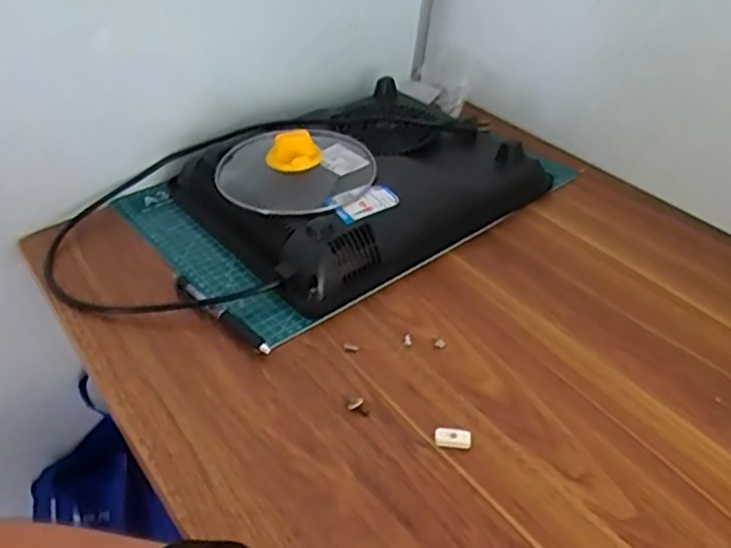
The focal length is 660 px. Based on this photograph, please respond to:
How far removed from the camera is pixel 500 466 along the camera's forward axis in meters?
0.474

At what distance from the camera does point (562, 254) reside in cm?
66.5

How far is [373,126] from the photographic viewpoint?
754 millimetres

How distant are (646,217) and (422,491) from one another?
448mm

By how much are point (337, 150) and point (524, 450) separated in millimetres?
372

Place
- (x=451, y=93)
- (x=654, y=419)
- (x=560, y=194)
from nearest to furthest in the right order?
1. (x=654, y=419)
2. (x=560, y=194)
3. (x=451, y=93)

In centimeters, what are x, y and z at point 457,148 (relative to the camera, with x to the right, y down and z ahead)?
(10.5, -14.4, 76.3)

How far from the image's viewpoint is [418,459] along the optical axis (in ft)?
1.567

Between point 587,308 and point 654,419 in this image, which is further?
point 587,308

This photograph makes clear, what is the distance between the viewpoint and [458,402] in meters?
0.522

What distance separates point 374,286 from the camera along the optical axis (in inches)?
24.44

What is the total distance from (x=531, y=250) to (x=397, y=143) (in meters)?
0.190

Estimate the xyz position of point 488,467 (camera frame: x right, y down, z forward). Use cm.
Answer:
(8.8, 13.8, 47.3)

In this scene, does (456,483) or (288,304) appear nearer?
(456,483)

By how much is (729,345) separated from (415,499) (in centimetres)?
32.9

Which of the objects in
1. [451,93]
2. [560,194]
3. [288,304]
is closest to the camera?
[288,304]

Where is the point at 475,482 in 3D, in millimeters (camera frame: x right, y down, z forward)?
(77, 146, 465)

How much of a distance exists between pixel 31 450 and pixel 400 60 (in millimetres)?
744

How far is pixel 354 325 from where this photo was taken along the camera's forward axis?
58.2cm

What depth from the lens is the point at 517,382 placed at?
1.766 ft

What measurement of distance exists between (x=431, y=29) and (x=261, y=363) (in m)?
0.586

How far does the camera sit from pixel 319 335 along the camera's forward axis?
0.573 m

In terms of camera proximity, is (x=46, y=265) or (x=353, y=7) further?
(x=353, y=7)
